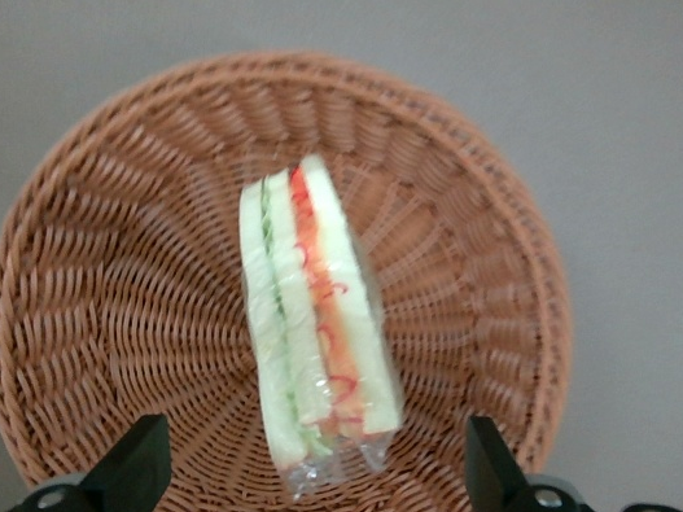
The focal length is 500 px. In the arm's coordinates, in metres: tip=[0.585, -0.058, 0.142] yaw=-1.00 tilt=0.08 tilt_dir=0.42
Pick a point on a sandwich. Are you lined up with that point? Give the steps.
Sandwich: at (312, 323)
Spot straight below the gripper: (323, 408)
Gap right in the picture ≈ -0.005 m
Gap up in the picture ≈ 0.026 m
Picture right, in the arm's axes = (cos(yaw), sin(yaw)) = (cos(-1.00), sin(-1.00)) = (0.540, -0.841)
Picture up, in the arm's axes = (-sin(yaw), cos(yaw)) = (0.841, 0.540)
Move = gap right × picture right + gap up × picture up = -0.005 × (0.540, -0.841) + 0.026 × (0.841, 0.540) = (0.019, 0.018) m
Target = tip + move = (0.585, -0.058) + (0.019, 0.018) = (0.604, -0.040) m
Length of the move = √(0.019² + 0.018²) = 0.026 m
Lined up (within 0.02 m)? 0.026 ≥ 0.02, so no
